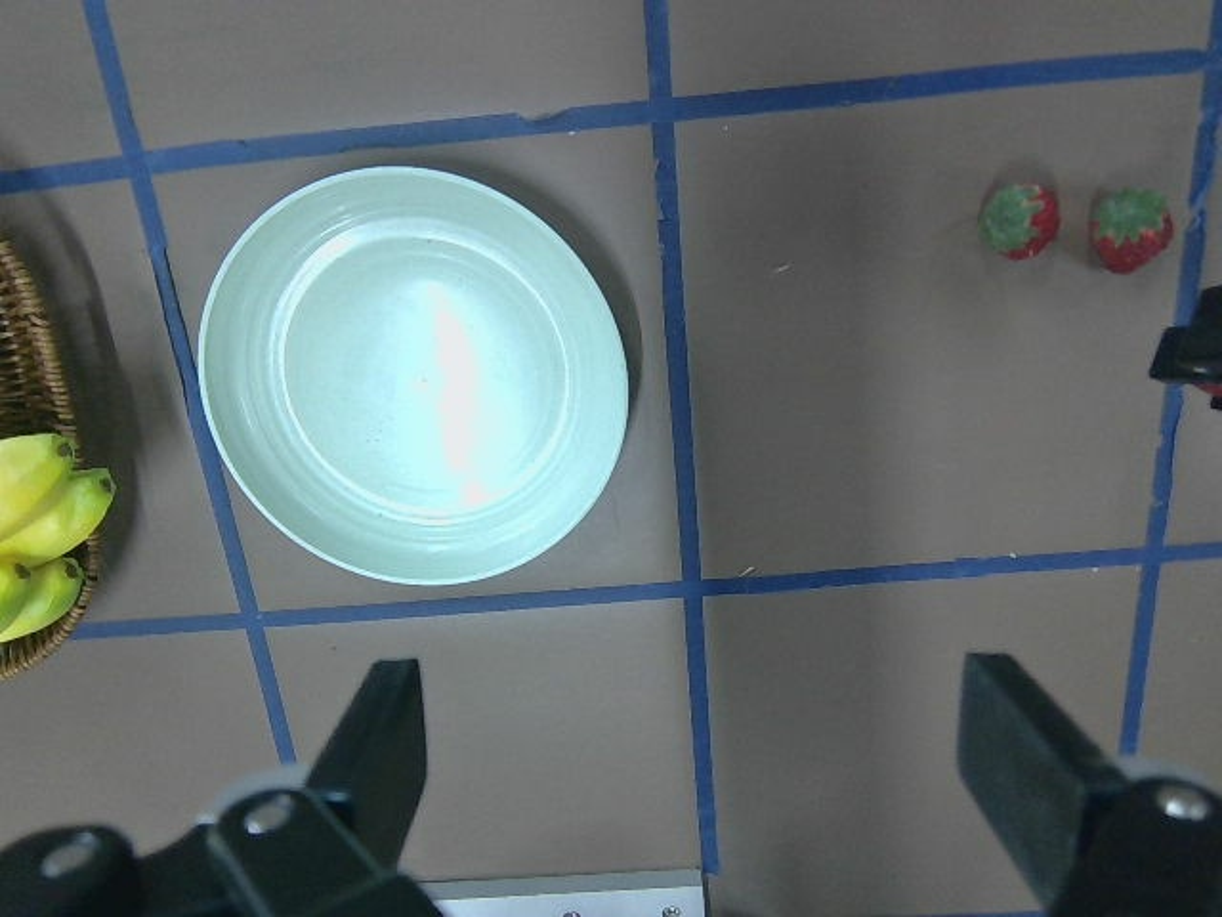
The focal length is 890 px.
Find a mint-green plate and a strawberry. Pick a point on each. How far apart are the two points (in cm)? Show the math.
Mint-green plate: pixel (413, 377), depth ≈ 42.7 cm
Strawberry: pixel (1131, 220), depth ≈ 37.7 cm
Offset in the image plane ≈ 32.1 cm
Depth offset = 42.7 − 37.7 = 5.0 cm
Distance = √(offset in the image plane² + depth offset²) = √(32.1² + 5.0²) = 32.5 cm
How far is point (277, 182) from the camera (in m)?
0.404
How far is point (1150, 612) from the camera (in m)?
0.473
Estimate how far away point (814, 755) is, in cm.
50.8
